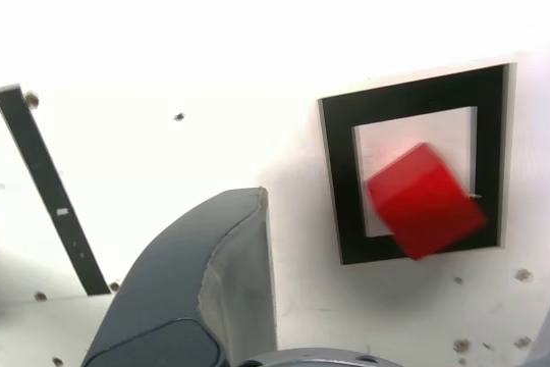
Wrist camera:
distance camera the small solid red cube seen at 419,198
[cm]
Approximately 19.5 centimetres

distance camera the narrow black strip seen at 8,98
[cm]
Approximately 23.7 centimetres

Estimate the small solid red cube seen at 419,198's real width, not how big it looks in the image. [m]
Approximately 0.039 metres

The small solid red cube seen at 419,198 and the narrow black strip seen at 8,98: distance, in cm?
Approximately 24.2 centimetres

